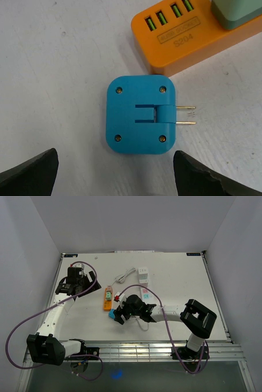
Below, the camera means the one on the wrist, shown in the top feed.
Question: open gripper how much for the blue plug @ column 140, row 115? [centimeters] Round it. Leave out the unit.
Answer: 6

Question: If I drew a straight line from the desk @ column 26, row 57 to the blue plug @ column 140, row 115, how long would it be? [centimeters] Round it. Leave out the unit.
Answer: 13

Question: When you look at this picture and think about how far things are from the camera, which would you say is nearer, the desk @ column 26, row 57 or the blue plug @ column 140, row 115?
Answer: blue plug

